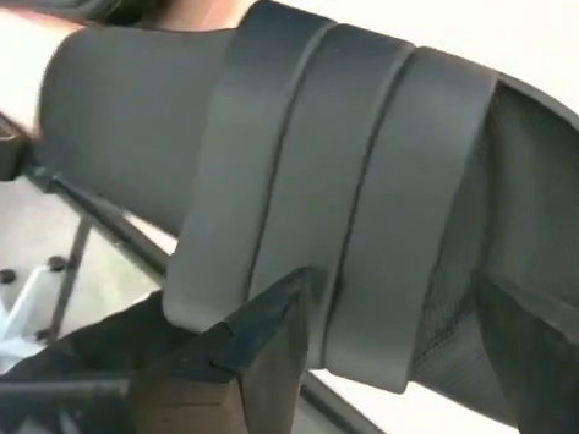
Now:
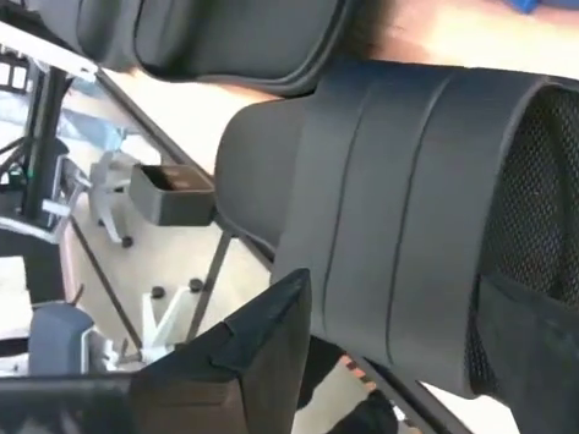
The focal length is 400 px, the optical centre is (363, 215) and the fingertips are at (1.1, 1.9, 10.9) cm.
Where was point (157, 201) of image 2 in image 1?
out of view
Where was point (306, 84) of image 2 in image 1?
[95, 9]
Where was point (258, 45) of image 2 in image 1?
out of view
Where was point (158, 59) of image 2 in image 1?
out of view
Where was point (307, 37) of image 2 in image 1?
out of view
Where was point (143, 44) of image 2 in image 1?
out of view
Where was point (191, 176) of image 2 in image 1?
out of view
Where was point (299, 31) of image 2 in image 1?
out of view
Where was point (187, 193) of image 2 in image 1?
out of view
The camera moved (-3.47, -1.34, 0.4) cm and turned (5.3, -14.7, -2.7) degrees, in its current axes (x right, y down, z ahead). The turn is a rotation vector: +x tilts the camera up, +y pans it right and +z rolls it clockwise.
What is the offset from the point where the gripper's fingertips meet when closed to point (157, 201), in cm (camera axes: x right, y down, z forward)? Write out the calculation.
Match in image 1: out of view, so can't triangulate
Depth ≈ 25.8 cm
Right of the camera = (x - centre x) * depth / focal length = (157 - 363) * 25.8 / 400 = -13.3 cm
Down from the camera = (y - centre y) * depth / focal length = (201 - 215) * 25.8 / 400 = -0.9 cm
Offset = (right, down, depth) - fingertips = (-13.3, -0.9, 25.8) - (1.1, 1.9, 10.9) = (-14.4, -2.8, 14.9) cm
Between the fingers? no
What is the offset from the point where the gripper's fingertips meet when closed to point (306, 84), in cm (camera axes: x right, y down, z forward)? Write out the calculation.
Match in image 1: (95, 9)
Lens distortion: small
Corrected for the turn = (95, 9) rotated by (-5.3, 14.7, 2.7) degrees = (239, 66)
Parallax in x = 239 - 306 = -67 px
Pixels from centre = 239 - 363 = -124 px
Depth = (focal length * move right - pixels from centre * move ahead) / parallax = (400 * (-3.47) - (-124) * 0.4) / (-67) = (-1388 - (-49.6)) / (-67) = -1338.4 / (-67) = 20.0 cm
Right of the camera = (x - centre x) * depth / focal length = (306 - 363) * 20.0 / 400 = -2.9 cm
Down from the camera = (y - centre y) * depth / focal length = (84 - 215) * 20.0 / 400 = -6.5 cm
Offset = (right, down, depth) - fingertips = (-2.9, -6.5, 20.0) - (1.1, 1.9, 10.9) = (-4.0, -8.4, 9.1) cm
Between the fingers? no
